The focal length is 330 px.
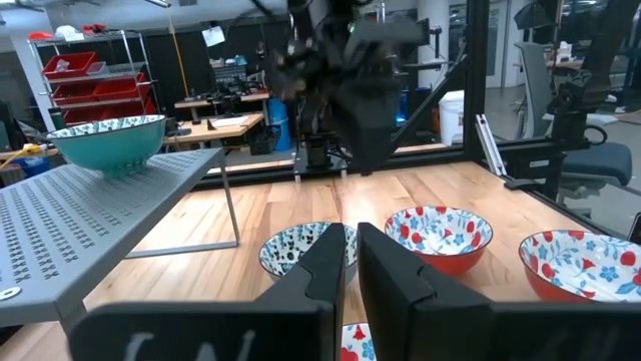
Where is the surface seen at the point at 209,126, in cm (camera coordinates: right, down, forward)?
(-73.3, -36.9, 210.0)

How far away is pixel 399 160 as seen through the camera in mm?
765

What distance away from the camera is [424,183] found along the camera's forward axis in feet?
2.165

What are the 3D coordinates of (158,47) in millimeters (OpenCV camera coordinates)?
(-2399, -1989, 4701)

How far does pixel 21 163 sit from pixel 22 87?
11.864 ft

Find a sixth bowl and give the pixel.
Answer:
[304,249]

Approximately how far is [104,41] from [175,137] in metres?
3.967

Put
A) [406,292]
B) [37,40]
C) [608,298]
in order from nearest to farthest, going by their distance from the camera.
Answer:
[406,292] → [608,298] → [37,40]

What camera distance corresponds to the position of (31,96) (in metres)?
4.745

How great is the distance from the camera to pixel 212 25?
15.275 ft

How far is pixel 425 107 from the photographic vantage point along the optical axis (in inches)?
28.56

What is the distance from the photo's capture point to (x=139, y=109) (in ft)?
15.347

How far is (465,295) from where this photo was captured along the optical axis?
0.061m

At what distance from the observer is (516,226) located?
1.550 ft

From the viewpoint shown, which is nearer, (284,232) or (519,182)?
(284,232)

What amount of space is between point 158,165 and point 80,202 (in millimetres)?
107

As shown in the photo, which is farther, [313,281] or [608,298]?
[608,298]

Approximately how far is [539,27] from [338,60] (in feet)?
15.944
